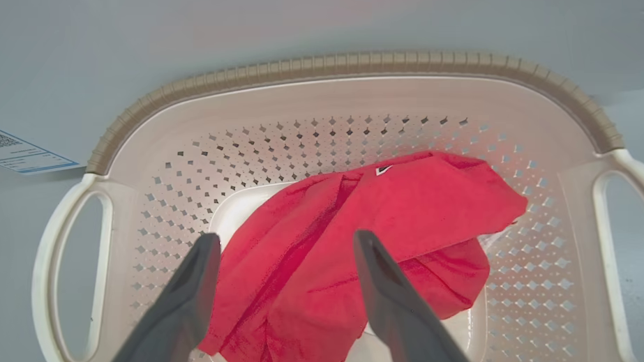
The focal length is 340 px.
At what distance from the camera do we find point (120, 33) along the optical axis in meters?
0.176

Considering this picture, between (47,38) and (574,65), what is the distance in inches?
13.82

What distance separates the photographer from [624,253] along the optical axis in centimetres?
33.9

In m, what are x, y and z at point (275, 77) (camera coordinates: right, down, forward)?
(-0.025, -0.056, 0.189)

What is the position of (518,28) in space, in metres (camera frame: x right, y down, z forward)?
(0.116, -0.090, 0.218)

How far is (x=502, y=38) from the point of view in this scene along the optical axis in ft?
0.746

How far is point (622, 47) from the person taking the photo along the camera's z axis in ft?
0.827

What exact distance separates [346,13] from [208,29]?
74mm

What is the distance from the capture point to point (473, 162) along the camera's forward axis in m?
0.210

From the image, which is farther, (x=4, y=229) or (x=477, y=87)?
(x=4, y=229)

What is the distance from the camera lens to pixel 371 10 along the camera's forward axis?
0.187 metres

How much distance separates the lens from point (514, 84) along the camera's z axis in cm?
18.2

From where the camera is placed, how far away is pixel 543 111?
180 millimetres

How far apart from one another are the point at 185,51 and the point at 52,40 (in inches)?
2.82

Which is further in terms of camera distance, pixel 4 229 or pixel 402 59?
pixel 4 229

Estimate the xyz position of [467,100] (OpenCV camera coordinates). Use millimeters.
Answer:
(78, -43, 197)

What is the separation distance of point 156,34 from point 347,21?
0.342ft

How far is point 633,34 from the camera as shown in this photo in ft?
0.772

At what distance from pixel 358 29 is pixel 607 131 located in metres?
0.129

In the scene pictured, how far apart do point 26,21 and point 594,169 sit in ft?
0.931
